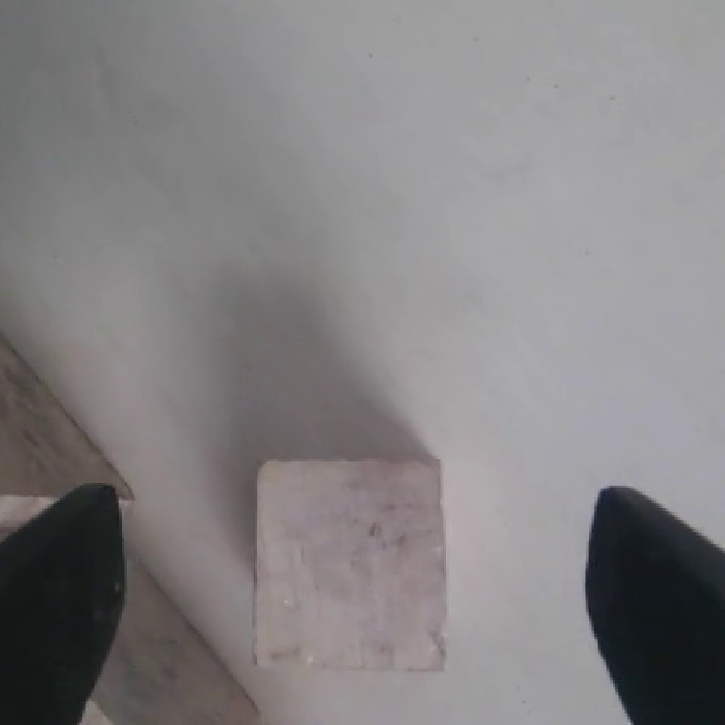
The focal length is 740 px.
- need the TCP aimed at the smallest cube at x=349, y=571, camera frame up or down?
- The gripper should go down.
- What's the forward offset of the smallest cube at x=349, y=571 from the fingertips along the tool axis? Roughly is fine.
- The smallest cube at x=349, y=571: 0.02 m.
